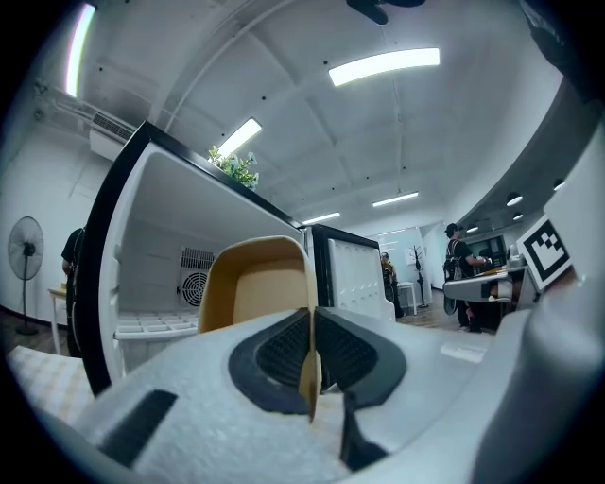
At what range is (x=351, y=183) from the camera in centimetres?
378.8

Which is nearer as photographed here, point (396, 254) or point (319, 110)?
point (319, 110)

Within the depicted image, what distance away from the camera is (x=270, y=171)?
10.633 ft

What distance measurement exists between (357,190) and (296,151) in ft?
7.300

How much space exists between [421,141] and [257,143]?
3.525 meters

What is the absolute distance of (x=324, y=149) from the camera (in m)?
2.722

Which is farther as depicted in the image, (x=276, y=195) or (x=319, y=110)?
(x=276, y=195)

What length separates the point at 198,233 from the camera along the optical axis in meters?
0.283

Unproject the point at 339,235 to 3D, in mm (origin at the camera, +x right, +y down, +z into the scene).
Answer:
(111, -14, 445)

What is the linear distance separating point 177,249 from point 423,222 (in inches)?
203.33

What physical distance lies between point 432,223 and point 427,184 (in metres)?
1.267

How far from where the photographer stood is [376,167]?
3174 millimetres

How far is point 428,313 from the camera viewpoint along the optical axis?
252.3 cm

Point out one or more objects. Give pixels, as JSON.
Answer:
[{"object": "open black mini fridge", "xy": [142, 285]}]

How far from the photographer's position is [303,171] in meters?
3.321

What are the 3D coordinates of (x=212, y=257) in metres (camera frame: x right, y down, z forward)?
(-0.247, 0.047, 0.340)

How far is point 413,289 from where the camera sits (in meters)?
3.108

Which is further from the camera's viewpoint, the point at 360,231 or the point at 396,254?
the point at 360,231
